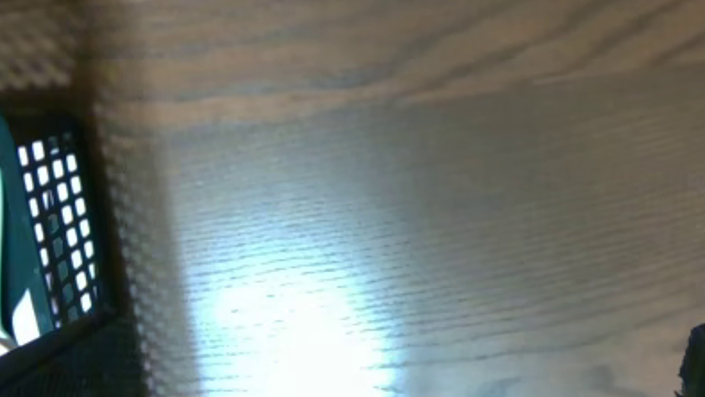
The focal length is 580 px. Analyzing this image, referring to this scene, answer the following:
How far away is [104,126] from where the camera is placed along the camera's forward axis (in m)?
0.342

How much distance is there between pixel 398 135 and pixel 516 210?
3.27 inches

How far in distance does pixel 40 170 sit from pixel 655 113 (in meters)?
0.327

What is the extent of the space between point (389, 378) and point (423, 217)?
10.7cm

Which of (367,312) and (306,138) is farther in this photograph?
(367,312)

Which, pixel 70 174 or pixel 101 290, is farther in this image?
pixel 101 290

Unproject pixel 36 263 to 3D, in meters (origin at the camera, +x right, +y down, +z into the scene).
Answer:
(-0.144, 0.029, 0.282)

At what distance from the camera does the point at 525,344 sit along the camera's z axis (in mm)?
360

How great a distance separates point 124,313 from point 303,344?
0.361ft

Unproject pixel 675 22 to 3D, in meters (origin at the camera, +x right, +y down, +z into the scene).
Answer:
(0.181, -0.098, 0.302)

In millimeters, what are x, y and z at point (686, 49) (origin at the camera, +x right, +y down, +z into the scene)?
(188, -84, 305)

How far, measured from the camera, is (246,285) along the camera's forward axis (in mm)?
363

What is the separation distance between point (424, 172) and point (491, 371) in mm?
134

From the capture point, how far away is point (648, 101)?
315 millimetres

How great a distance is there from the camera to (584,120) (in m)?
0.321

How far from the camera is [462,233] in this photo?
344 mm

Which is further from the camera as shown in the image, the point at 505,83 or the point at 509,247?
the point at 509,247

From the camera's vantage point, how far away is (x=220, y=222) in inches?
13.90

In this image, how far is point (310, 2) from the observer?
1.033ft

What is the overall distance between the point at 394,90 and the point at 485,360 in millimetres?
177

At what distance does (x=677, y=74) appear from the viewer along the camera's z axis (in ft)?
1.015
